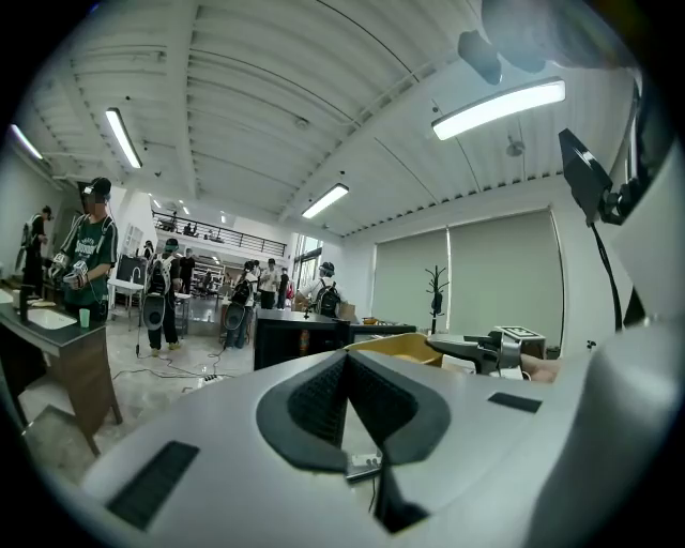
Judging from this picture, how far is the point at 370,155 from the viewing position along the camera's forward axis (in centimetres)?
168.0

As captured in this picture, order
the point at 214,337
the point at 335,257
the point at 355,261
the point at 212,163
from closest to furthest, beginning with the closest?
1. the point at 212,163
2. the point at 214,337
3. the point at 355,261
4. the point at 335,257

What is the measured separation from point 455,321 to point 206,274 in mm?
7357

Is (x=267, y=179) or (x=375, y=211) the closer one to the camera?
(x=267, y=179)

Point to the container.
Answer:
(392,345)

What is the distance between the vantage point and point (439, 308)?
2.014 meters

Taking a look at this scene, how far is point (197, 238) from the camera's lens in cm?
456.6

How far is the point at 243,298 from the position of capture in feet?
8.170

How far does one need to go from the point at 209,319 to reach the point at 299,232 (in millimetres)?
2768

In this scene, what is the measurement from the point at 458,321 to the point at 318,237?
3.545 metres

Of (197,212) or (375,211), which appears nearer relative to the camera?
(375,211)

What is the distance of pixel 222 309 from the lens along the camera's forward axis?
101.69 inches

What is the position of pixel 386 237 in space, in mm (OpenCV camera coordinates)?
(970, -777, 3408)

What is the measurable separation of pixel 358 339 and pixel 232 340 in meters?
2.816

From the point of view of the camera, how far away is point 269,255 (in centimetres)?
543.2

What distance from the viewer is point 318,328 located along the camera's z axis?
63.4cm

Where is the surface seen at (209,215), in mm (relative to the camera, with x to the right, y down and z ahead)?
(-4743, -2032, 4615)

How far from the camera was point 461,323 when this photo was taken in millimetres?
2160

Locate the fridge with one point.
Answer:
(288, 338)
